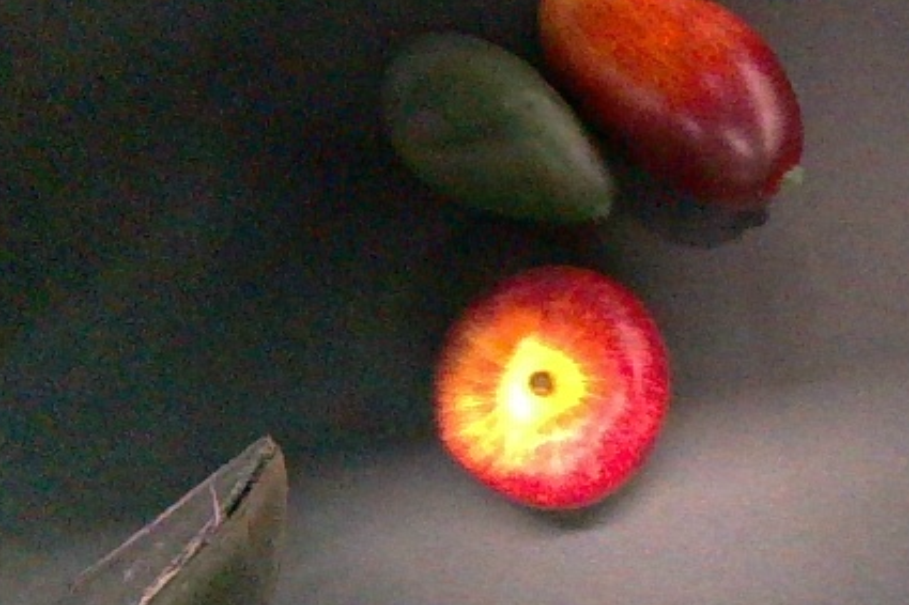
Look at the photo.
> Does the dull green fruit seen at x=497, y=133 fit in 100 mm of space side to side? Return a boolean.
true
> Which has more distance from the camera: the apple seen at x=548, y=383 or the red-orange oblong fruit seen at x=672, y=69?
the red-orange oblong fruit
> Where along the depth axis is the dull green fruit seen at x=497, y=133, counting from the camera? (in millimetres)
301 mm
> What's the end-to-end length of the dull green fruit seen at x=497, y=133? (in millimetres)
99 mm
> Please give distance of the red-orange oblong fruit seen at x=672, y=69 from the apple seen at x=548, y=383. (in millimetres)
122 mm
